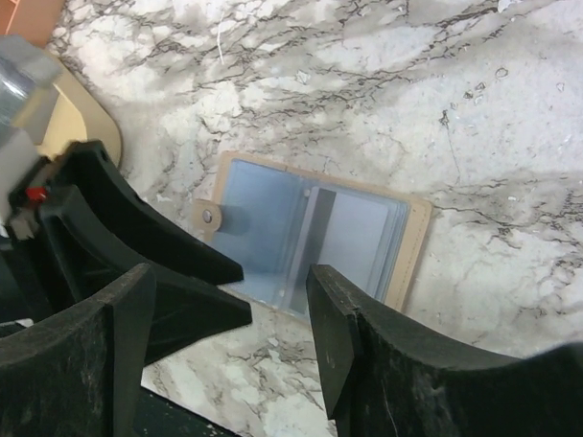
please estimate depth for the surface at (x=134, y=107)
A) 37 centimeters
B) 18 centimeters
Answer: A
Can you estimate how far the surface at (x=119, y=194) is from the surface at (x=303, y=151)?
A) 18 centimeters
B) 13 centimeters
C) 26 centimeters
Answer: B
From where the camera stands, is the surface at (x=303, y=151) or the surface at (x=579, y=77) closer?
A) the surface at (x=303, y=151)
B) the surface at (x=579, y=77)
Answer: B
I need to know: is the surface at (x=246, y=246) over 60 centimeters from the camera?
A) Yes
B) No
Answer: B
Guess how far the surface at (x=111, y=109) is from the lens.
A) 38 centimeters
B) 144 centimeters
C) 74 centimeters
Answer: A
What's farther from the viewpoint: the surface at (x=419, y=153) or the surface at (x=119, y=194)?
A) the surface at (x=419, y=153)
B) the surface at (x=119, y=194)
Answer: A
